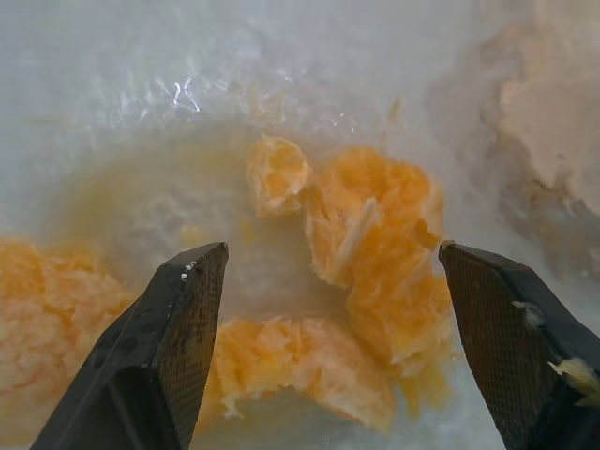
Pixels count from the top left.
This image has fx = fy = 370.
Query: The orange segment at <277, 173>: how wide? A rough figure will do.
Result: It measures about 2 cm.
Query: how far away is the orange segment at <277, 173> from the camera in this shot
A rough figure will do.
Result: About 11 cm.
